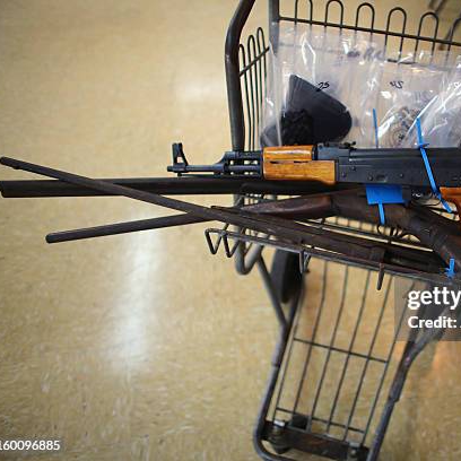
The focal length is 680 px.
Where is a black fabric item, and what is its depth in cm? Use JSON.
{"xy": [309, 118], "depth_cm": 123.9}
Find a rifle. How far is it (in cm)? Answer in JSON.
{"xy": [398, 258], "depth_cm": 106.7}
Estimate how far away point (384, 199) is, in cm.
110.9
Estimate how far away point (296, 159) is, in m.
1.089
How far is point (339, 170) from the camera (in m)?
1.085
